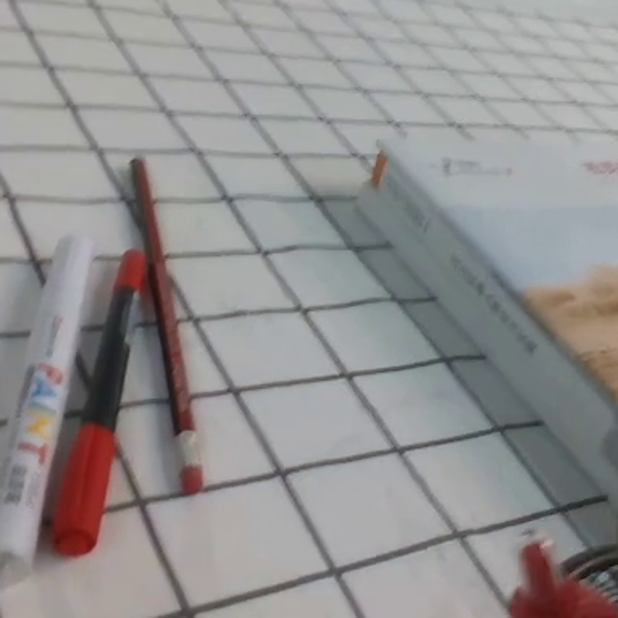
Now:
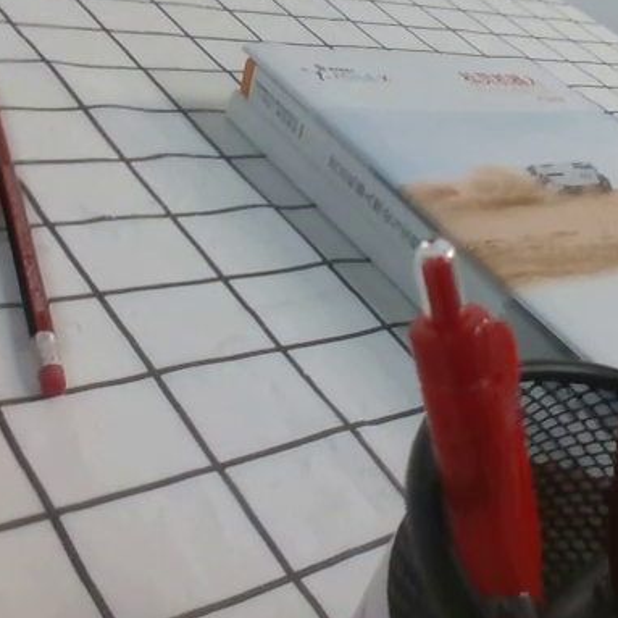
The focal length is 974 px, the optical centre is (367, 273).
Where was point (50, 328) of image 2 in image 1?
[192, 426]
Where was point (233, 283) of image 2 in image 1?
[355, 380]
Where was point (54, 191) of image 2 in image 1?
[199, 285]
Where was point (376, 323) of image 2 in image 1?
[489, 425]
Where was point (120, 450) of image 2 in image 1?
[248, 551]
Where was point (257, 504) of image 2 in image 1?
[370, 612]
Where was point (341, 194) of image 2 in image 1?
[461, 291]
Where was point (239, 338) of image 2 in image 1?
[359, 438]
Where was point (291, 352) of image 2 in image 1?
[407, 454]
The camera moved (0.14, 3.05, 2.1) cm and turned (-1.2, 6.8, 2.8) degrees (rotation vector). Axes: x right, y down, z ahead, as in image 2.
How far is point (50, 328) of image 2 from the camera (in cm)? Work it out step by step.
Match in image 1: (192, 426)
Lens distortion: small
With the camera's turn undone = (192, 426) rotated by (1.2, -6.8, -2.8) degrees = (78, 421)
Parallax in y = 421 - 328 = 93 px
Pixels from centre = 421 - 273 = 148 px
Depth = (focal length * move down - pixels from centre * move ahead) / parallax = (974 * 3.05 - 148 * 2.1) / 93 = (2970.7 - 310.8) / 93 = 2659.9 / 93 = 28.6 cm
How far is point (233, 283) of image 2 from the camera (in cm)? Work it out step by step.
Match in image 1: (355, 380)
Lens distortion: small
With the camera's turn undone = (355, 380) rotated by (1.2, -6.8, -2.8) degrees = (244, 363)
Parallax in y = 363 - 283 = 80 px
Pixels from centre = 363 - 273 = 90 px
Depth = (focal length * move down - pixels from centre * move ahead) / parallax = (974 * 3.05 - 90 * 2.1) / 80 = (2970.7 - 189) / 80 = 2781.7 / 80 = 34.8 cm
